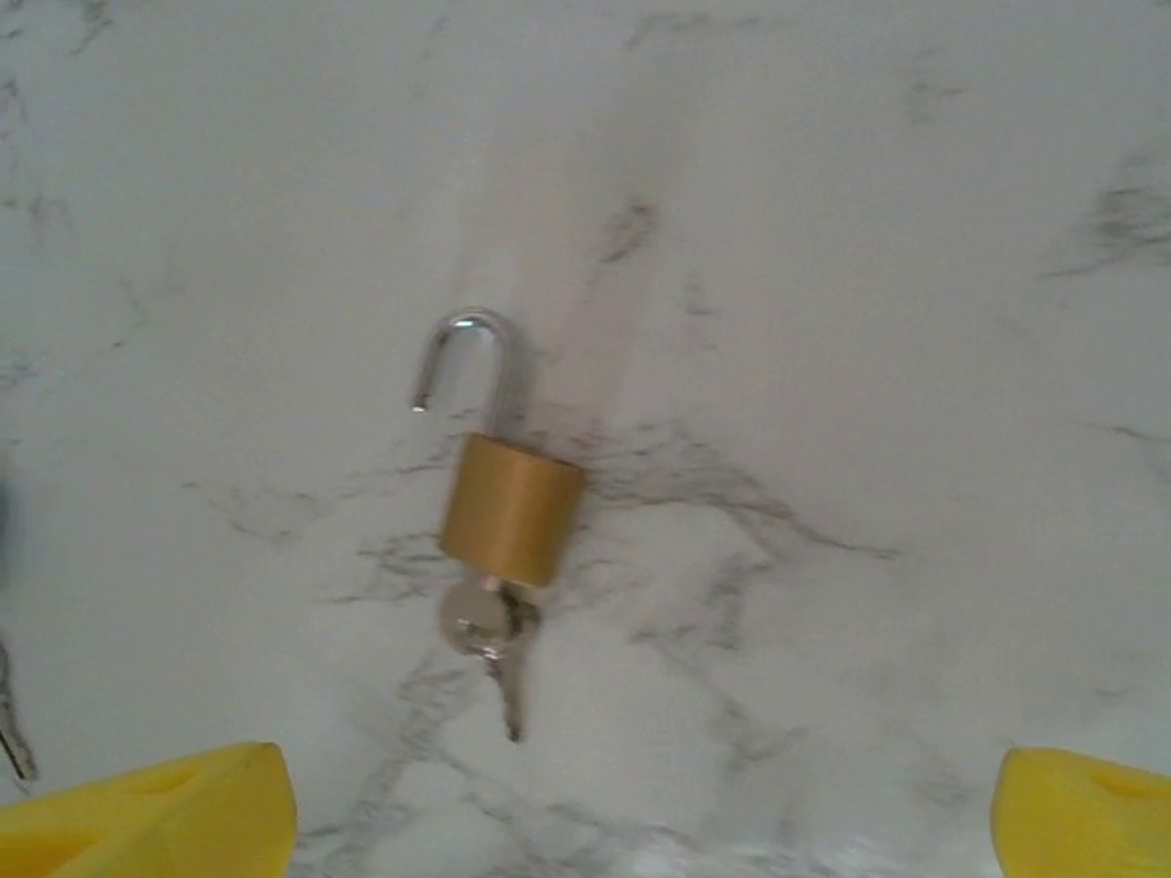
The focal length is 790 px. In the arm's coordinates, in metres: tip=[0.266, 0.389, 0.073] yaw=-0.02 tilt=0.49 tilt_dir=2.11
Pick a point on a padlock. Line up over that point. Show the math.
Padlock: at (515, 509)
Going straight down, the gripper lands at: (729, 668)
Gap right in the image ≈ -0.039 m
Gap up in the image ≈ 0.030 m
Image right, in the arm's axes = (cos(yaw), sin(yaw)) = (cos(-0.02), sin(-0.02)) = (1.000, -0.020)
Image up, in the arm's axes = (-sin(yaw), cos(yaw)) = (0.020, 1.000)
Move = gap right · image right + gap up · image up = -0.039 · (1.000, -0.020) + 0.030 · (0.020, 1.000) = (-0.038, 0.031) m
Goal = tip + move = (0.266, 0.389) + (-0.038, 0.031) = (0.228, 0.420) m
Distance to move = √((-0.038)² + 0.031²) = 0.049 m
Already lined up (within 0.02 m)? 0.049 ≥ 0.02, so no
